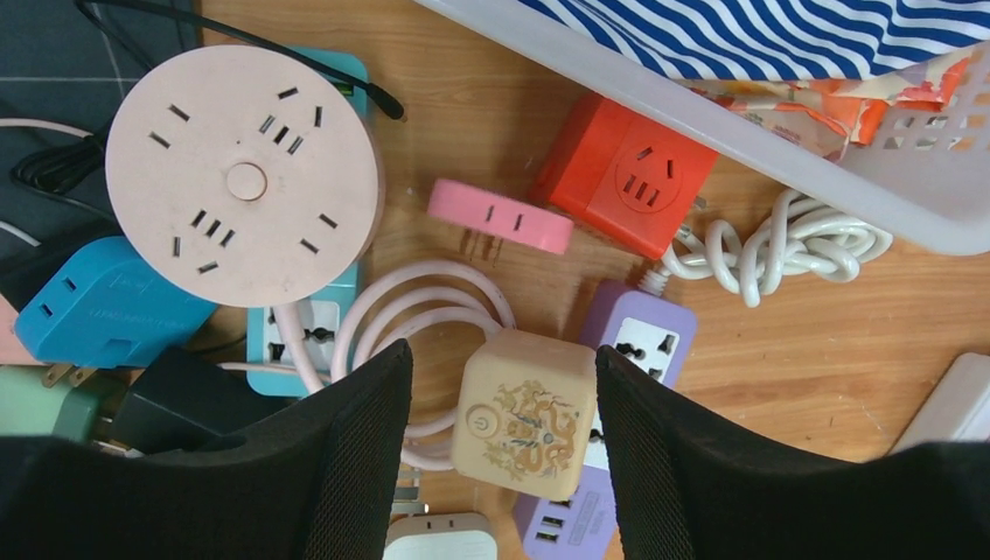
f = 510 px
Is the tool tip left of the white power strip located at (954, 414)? yes
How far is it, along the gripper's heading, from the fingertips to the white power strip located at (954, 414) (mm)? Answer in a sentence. The forward distance from the fingertips along the approach axis to the white power strip located at (954, 414) is 62 mm.
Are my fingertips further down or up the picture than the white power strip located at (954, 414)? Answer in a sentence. In the picture, the fingertips appear further up.
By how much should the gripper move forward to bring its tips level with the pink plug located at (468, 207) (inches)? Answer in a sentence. Ignoring sideways offset, the pink plug located at (468, 207) is ahead of the fingertips along the gripper's pointing direction by 3.7 in.
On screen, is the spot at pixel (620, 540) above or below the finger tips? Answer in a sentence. The spot at pixel (620, 540) appears below the finger tips in the photo.
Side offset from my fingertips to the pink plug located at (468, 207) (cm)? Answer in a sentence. Centering the tool tip on the pink plug located at (468, 207) calls for a sideways translation of 1.7 cm left.
